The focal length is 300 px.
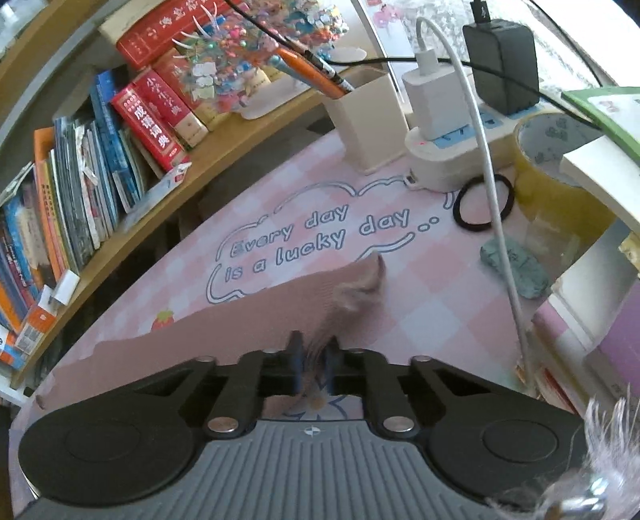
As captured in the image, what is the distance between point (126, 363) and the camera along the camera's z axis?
21.3 centimetres

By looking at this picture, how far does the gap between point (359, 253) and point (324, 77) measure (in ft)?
0.40

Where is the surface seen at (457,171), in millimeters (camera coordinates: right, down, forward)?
(97, -63, 174)

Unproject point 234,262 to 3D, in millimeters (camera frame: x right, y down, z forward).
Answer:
(-66, -4, 253)

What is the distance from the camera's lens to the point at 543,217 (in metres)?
0.12

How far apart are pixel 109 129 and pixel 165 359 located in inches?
11.61

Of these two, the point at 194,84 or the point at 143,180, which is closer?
the point at 194,84

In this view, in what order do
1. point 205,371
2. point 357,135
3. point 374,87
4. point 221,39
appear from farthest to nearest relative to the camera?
point 221,39 → point 357,135 → point 374,87 → point 205,371

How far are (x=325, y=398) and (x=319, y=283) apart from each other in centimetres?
6.5

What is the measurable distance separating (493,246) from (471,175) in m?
0.06

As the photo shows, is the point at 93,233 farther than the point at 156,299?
Yes

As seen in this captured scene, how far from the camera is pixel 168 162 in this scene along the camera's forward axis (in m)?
0.34

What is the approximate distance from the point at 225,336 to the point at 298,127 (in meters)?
0.45

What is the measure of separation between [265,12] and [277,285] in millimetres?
296

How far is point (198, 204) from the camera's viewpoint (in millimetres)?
492

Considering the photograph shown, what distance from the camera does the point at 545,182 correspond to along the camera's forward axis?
0.11 meters

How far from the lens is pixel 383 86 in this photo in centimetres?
18.8

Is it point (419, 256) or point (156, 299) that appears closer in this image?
point (419, 256)

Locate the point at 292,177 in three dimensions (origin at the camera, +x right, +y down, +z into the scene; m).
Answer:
(-0.018, -0.090, 0.289)

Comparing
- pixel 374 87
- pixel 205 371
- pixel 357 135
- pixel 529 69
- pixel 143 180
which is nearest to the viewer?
pixel 205 371

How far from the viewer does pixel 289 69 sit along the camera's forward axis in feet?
0.54

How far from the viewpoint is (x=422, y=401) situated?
0.231 ft

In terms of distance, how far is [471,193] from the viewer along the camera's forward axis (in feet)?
0.58
